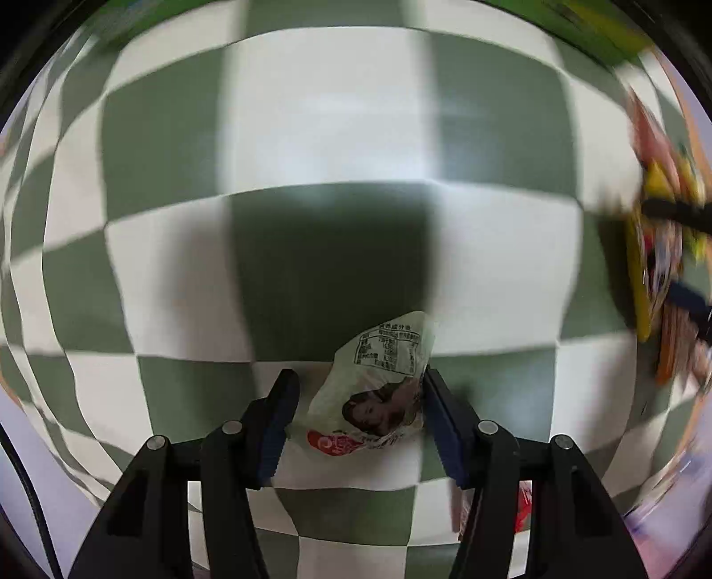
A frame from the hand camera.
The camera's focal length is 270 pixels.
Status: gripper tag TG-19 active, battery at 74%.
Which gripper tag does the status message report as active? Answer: The active gripper tag is TG-19.
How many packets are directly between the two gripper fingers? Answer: One
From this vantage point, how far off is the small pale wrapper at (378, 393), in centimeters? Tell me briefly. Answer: The small pale wrapper at (378, 393) sits about 9.5 centimeters away.
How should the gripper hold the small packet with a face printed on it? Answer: Gently, without crushing it
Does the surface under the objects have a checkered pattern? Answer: Yes, the surface is covered in a checkered pattern.
